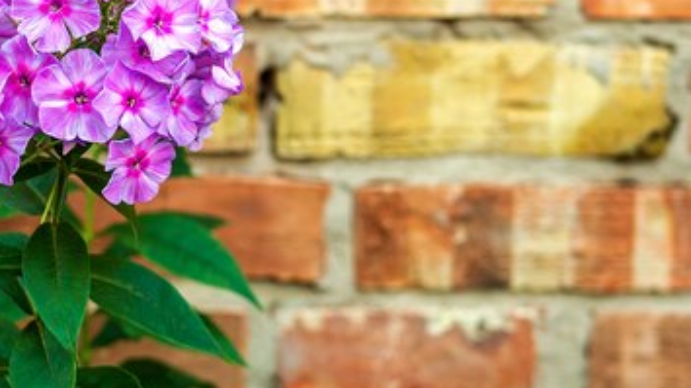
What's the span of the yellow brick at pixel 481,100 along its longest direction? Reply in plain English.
The estimated length of the yellow brick at pixel 481,100 is 0.7 feet.
